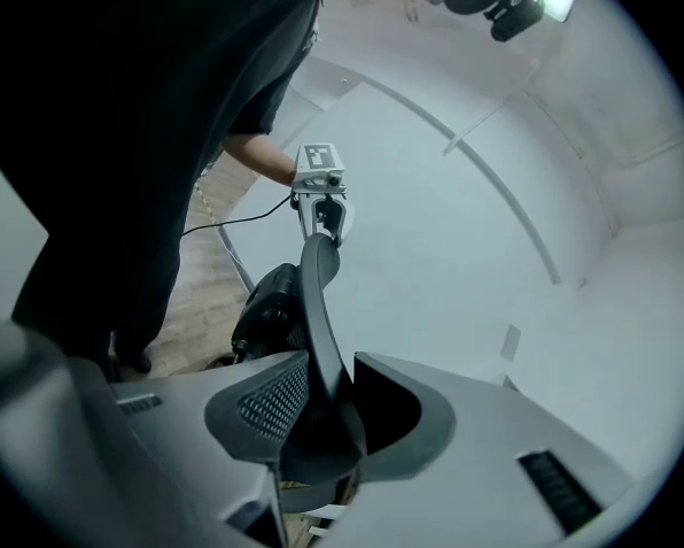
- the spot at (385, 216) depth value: 1.175 meters
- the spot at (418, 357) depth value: 1.144 meters
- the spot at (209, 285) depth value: 1.263 meters
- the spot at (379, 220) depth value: 1.188 meters
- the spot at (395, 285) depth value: 1.181 meters
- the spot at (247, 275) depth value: 1.594 meters
